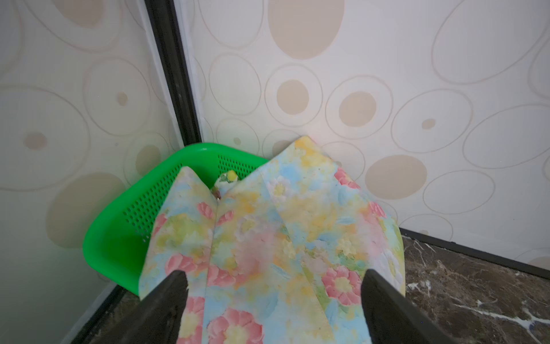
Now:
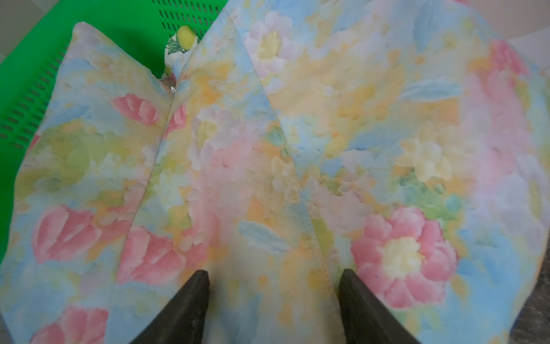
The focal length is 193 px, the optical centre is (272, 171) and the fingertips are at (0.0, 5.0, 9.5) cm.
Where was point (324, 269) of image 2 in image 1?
[309, 287]
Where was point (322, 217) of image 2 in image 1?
[307, 266]
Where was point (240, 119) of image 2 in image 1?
[266, 221]
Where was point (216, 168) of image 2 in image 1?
[257, 241]
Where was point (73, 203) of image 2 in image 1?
[183, 252]
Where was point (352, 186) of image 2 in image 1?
[319, 255]
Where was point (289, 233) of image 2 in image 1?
[291, 271]
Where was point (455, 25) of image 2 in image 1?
[351, 197]
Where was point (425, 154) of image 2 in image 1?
[346, 244]
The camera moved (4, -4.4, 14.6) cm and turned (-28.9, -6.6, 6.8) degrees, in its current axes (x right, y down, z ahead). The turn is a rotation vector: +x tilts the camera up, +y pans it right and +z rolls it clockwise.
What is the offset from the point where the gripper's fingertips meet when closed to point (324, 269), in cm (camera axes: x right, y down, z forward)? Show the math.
Same point in image 1: (309, 287)
Lens distortion: small, but non-square pixels can throw off triangulation
Depth by eye ≈ 8.9 cm
Right of the camera ≈ 2.4 cm
Down from the camera ≈ 4.2 cm
From the fingertips = (right, down, depth) − fingertips = (2.4, 4.2, 8.9) − (0.0, 5.0, 9.5) = (2.4, -0.8, -0.6) cm
Between the fingers? maybe
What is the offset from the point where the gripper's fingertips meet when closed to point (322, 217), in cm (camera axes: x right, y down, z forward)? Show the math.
Same point in image 1: (307, 266)
Lens distortion: small, but non-square pixels can throw off triangulation
Depth by eye ≈ 9.8 cm
Right of the camera = (x − centre x) × depth / focal length = (322 − 272) × 9.8 / 193 = 2.5 cm
Down from the camera = (y − centre y) × depth / focal length = (217 − 171) × 9.8 / 193 = 2.3 cm
From the fingertips = (right, down, depth) − fingertips = (2.5, 2.3, 9.8) − (0.0, 5.0, 9.5) = (2.5, -2.7, 0.3) cm
Between the fingers? no
